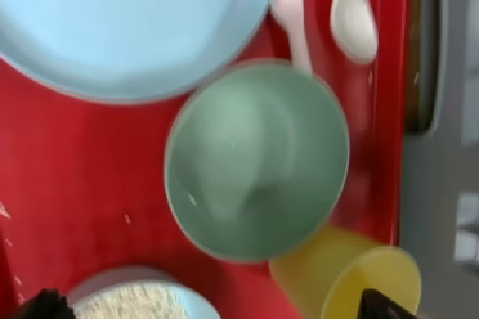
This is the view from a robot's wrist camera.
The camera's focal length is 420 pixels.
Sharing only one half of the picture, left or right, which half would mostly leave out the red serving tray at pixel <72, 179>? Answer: Right.
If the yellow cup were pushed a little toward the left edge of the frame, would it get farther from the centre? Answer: No.
